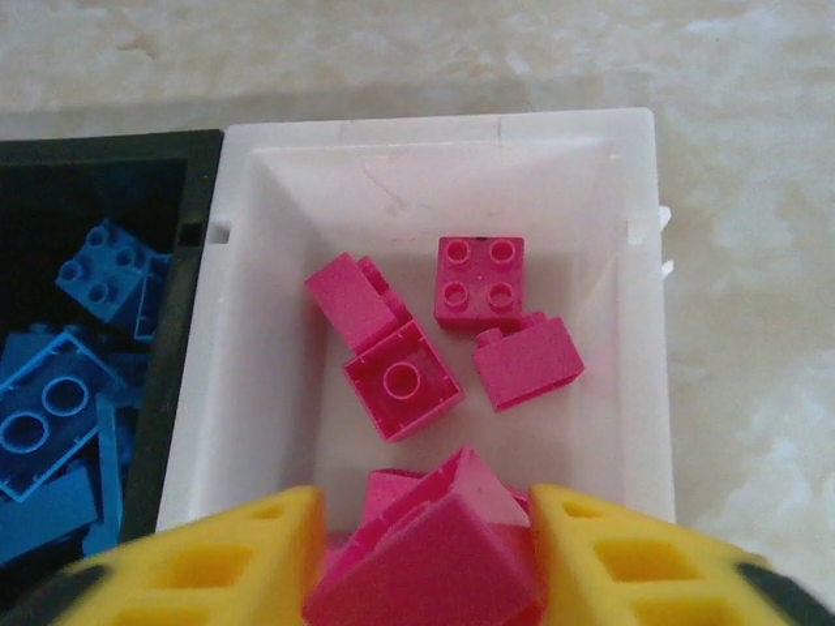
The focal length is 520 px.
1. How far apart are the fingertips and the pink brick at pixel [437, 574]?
About 1.5 centimetres.
